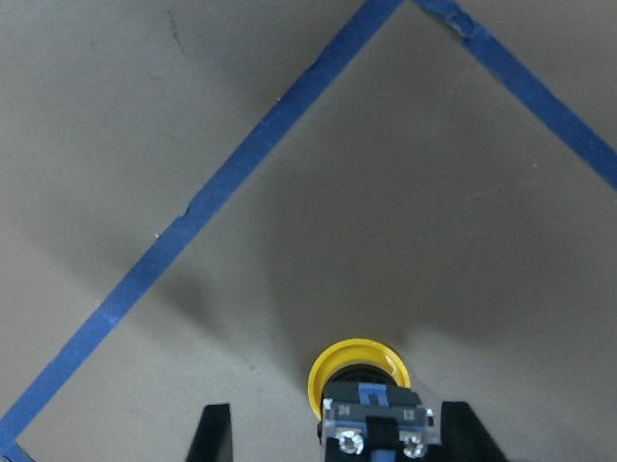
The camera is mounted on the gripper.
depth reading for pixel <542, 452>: 21.5 cm.
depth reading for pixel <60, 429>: 21.6 cm.
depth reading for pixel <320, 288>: 20.8 cm.
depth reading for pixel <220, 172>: 20.4 cm.
